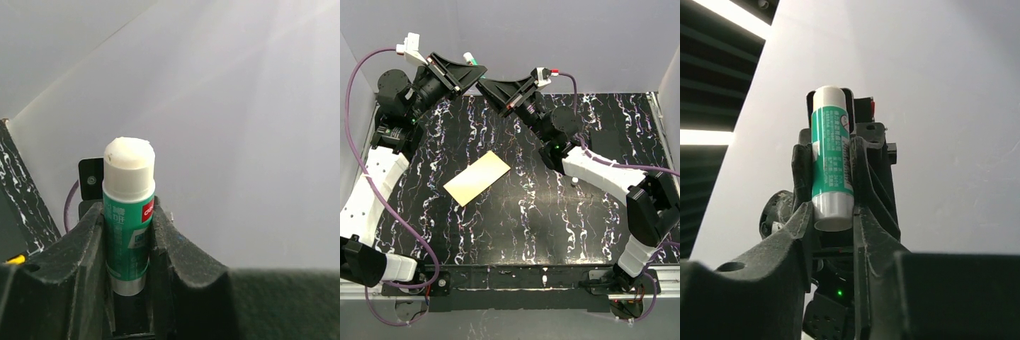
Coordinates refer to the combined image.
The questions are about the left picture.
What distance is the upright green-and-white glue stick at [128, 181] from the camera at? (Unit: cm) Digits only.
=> 10.5
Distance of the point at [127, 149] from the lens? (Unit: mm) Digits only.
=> 103
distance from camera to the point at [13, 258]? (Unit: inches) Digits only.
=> 24.3
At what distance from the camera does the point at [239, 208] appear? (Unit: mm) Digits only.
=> 768
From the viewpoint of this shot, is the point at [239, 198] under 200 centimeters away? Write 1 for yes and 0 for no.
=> 1
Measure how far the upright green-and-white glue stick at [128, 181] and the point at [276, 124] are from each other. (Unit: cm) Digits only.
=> 68.6
